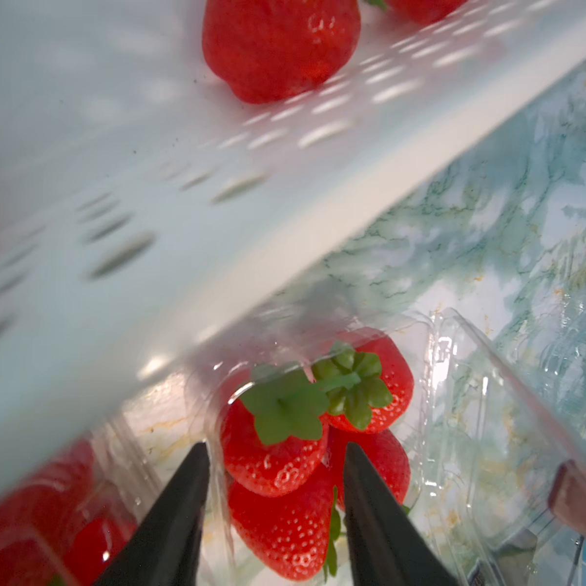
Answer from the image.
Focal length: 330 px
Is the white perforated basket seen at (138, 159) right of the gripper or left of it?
Left.
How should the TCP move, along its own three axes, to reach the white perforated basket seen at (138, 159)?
Left by 3.8 cm, up by 7.3 cm and forward by 3.8 cm.
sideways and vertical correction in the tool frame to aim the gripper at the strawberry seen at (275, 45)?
Right by 0.2 cm and up by 9.9 cm.
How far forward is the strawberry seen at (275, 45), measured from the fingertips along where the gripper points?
3.2 cm.
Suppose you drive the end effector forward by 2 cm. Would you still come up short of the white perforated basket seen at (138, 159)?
Yep.
